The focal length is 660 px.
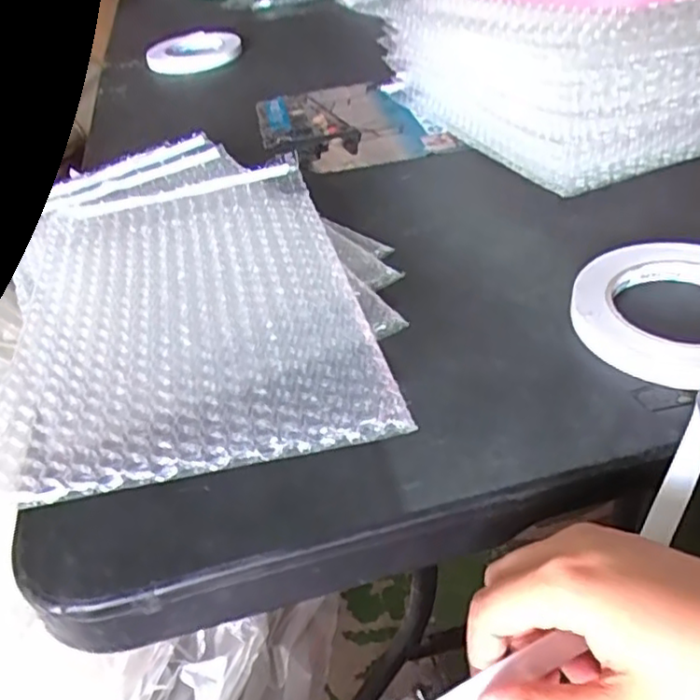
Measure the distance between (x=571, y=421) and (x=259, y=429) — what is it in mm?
152

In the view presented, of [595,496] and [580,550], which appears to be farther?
[595,496]

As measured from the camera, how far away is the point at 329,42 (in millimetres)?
880

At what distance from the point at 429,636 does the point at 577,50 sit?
60.3 cm

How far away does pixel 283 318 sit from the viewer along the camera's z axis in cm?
35.0

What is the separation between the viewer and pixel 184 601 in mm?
284

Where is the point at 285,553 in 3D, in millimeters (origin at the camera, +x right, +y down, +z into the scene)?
(-28, 88, 286)

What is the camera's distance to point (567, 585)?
0.23 meters

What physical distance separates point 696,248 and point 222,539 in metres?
0.32

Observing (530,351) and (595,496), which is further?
(530,351)

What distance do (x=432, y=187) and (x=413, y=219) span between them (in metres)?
0.06

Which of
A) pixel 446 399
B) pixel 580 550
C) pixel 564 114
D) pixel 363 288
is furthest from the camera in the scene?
pixel 564 114

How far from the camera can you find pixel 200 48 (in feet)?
2.88

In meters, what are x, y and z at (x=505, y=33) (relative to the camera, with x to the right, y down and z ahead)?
(0.111, -0.225, 0.471)

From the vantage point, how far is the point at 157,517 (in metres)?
0.30

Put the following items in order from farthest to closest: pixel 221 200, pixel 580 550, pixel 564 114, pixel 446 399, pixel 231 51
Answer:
pixel 231 51, pixel 221 200, pixel 564 114, pixel 446 399, pixel 580 550

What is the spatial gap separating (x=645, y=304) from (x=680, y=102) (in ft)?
0.55

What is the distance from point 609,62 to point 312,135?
0.971ft

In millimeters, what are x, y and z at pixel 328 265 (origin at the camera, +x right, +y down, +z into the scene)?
(-13, -50, 391)

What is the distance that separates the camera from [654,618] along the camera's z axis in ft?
0.73

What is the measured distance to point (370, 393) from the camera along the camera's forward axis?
0.30 metres

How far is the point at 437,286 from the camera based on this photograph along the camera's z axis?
42.2 cm
